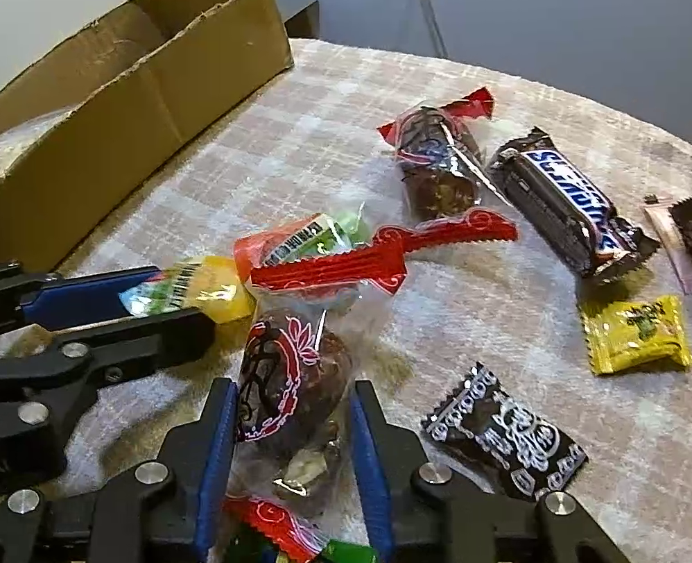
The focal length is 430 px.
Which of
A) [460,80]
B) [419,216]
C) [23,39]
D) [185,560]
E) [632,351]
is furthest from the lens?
[23,39]

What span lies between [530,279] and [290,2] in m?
0.655

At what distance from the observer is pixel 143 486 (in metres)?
0.067

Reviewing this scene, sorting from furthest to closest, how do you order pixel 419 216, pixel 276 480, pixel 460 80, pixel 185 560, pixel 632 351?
pixel 460 80 > pixel 419 216 > pixel 632 351 > pixel 276 480 > pixel 185 560

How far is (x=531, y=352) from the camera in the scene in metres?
0.136

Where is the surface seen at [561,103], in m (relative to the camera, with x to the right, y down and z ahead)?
(0.126, -0.100, 0.207)

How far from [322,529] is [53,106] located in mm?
350

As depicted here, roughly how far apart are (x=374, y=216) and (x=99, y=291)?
0.113 metres

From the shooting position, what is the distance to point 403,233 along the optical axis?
15.6 centimetres

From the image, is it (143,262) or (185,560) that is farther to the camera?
(143,262)

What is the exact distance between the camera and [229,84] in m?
0.224

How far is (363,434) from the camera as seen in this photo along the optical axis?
9.5 centimetres

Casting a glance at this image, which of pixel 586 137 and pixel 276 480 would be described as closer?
pixel 276 480

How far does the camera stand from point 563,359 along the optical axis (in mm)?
133

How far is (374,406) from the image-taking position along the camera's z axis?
0.105 m

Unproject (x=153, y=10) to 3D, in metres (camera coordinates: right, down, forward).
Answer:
(-0.158, -0.238, 0.289)

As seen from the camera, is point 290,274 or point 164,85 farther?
point 164,85

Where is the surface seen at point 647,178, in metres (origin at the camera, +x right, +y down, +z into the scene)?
(0.152, -0.050, 0.169)

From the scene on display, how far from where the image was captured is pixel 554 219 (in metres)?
0.149

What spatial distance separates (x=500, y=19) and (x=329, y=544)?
66.3cm

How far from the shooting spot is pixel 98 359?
0.102m

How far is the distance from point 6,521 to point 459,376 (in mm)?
131

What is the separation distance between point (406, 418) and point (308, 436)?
4.0 centimetres
